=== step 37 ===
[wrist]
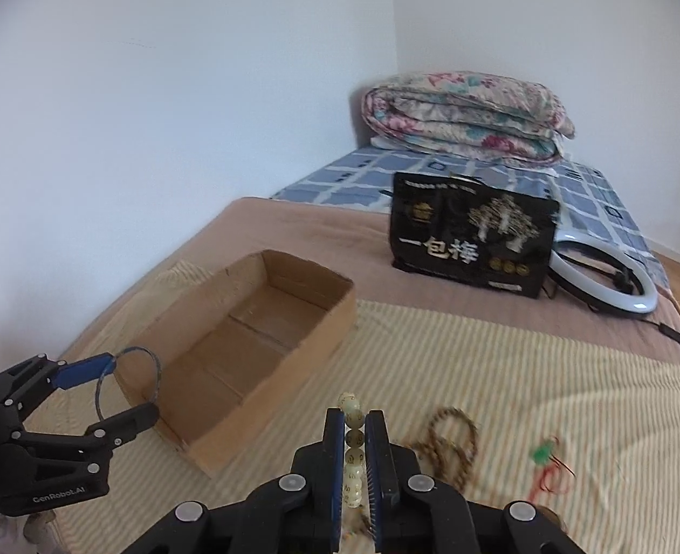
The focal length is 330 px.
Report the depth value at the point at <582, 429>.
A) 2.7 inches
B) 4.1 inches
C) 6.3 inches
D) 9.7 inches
D
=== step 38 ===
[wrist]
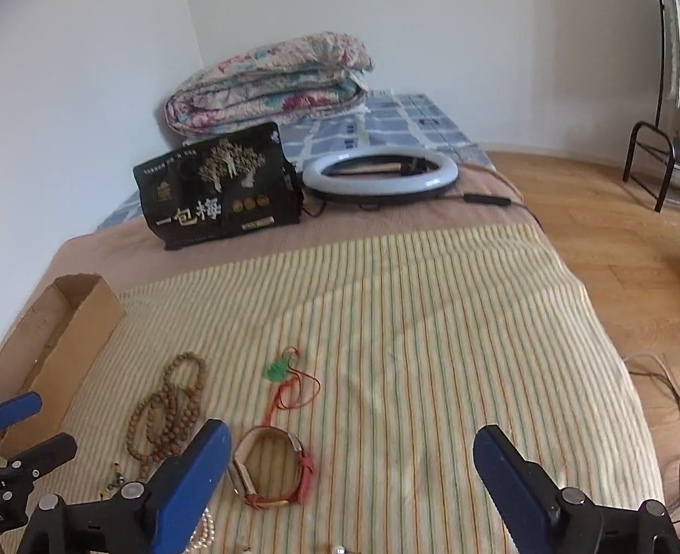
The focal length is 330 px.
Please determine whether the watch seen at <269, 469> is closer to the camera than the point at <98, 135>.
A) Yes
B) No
A
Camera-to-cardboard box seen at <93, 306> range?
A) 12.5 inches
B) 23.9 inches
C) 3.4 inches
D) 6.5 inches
A
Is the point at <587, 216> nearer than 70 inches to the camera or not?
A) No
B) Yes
B
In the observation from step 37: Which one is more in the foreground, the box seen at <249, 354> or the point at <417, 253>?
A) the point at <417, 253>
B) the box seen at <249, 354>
B
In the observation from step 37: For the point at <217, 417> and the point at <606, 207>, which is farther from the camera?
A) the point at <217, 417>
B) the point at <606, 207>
B
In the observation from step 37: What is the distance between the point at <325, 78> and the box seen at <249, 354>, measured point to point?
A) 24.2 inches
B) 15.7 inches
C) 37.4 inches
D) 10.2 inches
C
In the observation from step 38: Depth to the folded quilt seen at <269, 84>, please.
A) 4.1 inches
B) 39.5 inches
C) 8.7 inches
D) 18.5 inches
B
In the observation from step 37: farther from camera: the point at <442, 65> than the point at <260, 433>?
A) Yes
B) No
A
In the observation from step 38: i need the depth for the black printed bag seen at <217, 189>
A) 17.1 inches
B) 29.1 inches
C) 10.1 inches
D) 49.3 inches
A
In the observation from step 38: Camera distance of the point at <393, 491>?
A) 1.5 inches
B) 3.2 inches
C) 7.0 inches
C
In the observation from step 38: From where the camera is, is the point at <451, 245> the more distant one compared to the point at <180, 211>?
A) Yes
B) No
B
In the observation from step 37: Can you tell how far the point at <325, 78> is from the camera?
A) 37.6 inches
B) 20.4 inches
A
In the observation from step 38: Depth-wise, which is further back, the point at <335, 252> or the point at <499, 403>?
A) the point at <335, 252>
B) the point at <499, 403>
A
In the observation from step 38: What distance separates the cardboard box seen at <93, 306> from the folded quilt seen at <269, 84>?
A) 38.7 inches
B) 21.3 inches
A
